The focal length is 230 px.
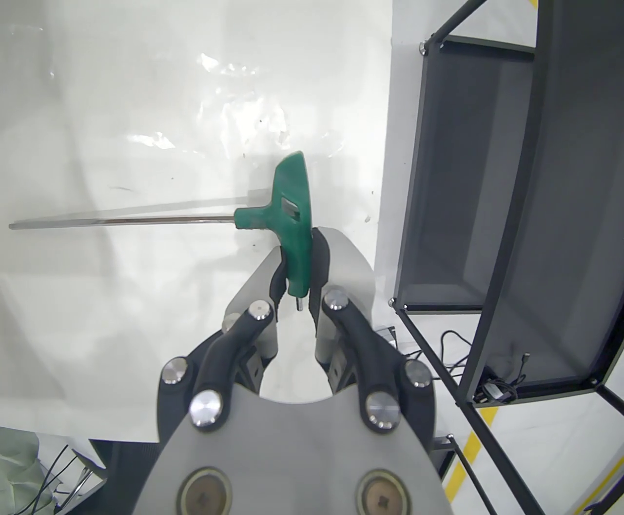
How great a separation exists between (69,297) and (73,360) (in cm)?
6.1

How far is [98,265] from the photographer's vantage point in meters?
0.145

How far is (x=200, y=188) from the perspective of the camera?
0.426 ft

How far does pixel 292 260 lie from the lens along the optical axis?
118 millimetres

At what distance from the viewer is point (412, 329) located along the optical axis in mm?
686

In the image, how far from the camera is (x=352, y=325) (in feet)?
0.245

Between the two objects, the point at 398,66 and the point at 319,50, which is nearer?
the point at 319,50

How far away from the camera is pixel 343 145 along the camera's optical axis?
122 millimetres

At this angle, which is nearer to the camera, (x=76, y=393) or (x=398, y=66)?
(x=76, y=393)

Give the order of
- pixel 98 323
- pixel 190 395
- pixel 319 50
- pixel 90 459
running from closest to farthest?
pixel 190 395 → pixel 319 50 → pixel 98 323 → pixel 90 459

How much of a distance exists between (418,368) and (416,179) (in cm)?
70.4

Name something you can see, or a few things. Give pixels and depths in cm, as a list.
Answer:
- T-shaped hex key (292, 214): 10.9 cm

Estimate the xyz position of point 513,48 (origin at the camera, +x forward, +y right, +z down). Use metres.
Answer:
(0.525, 0.555, -0.517)

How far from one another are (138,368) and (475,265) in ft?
2.933

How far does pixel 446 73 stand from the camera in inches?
22.45

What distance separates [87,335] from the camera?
0.536ft

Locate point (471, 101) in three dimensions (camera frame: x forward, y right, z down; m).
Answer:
(0.586, 0.460, -0.393)

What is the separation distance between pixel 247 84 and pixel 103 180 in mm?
96
